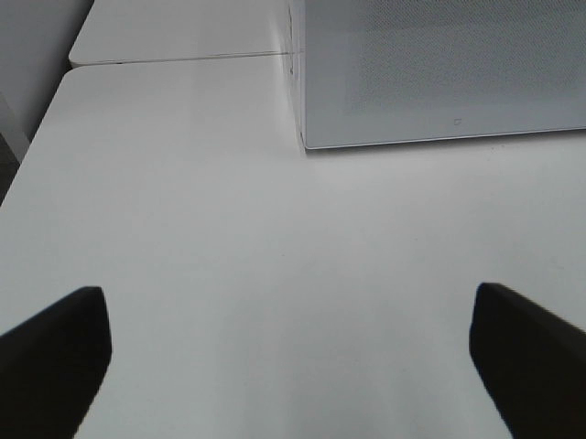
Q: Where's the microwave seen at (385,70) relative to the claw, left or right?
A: Looks like right.
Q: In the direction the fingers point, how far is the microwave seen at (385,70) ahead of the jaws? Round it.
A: Looks like 14 inches.
